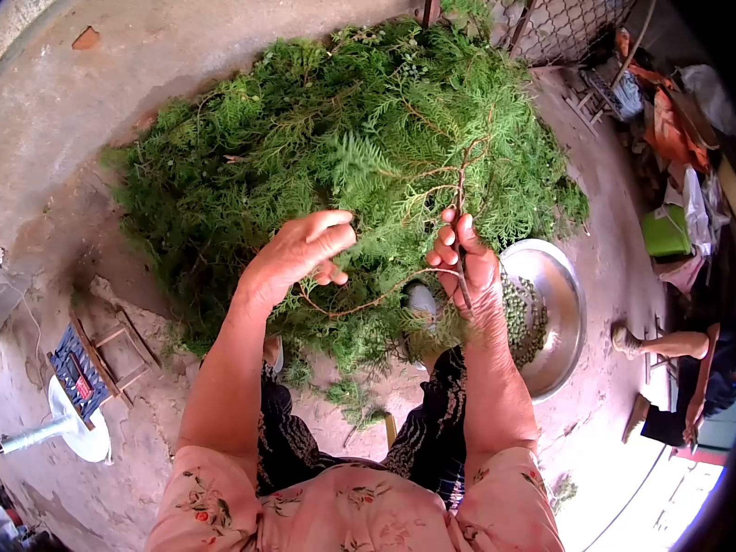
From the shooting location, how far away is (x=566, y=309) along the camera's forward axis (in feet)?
2.544

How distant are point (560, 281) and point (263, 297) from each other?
912 mm

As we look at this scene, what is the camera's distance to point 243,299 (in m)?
0.253

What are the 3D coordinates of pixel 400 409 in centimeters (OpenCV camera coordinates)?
(10.0, 38.3, 74.7)

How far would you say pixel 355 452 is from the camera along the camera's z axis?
0.717 m

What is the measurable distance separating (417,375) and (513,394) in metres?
0.510

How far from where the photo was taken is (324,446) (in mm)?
712

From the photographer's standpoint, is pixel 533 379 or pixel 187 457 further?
pixel 533 379

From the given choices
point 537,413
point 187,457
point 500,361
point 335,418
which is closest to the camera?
point 187,457

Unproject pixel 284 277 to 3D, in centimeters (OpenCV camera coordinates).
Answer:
(-8.0, 0.2, 26.4)

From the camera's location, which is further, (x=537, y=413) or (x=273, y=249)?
(x=537, y=413)

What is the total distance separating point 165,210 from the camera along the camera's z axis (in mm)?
534

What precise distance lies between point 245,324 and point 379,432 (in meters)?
0.641

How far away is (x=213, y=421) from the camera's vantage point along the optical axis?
23.1 cm

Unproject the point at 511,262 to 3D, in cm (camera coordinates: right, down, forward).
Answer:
(46.8, -4.1, 83.5)

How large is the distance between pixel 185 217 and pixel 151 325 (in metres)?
0.402

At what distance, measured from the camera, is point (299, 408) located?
2.345 ft

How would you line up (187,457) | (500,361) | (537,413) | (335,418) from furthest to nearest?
(537,413) > (335,418) > (500,361) > (187,457)

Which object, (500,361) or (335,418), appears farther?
(335,418)

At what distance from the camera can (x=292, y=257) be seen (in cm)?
26.2

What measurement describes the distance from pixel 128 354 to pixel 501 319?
101.2 cm

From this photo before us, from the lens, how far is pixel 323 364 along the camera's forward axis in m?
0.737

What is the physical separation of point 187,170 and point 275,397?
0.518m
